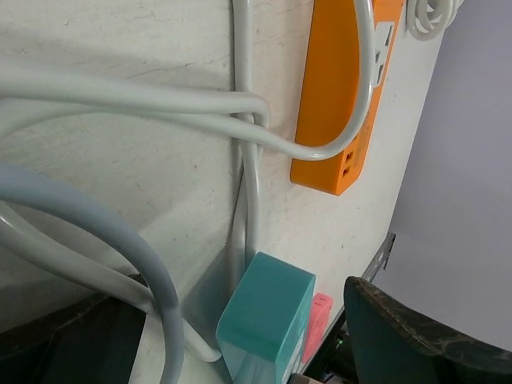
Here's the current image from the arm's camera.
Operator: In the photo, does the pink plug at [321, 304] appear to the left of the hand? Answer yes or no.
Robot: No.
Operator: how far forward along the tool axis is the pink plug at [321, 304] relative to the finger tips
Use cm.
Robot: Approx. 11.9 centimeters.
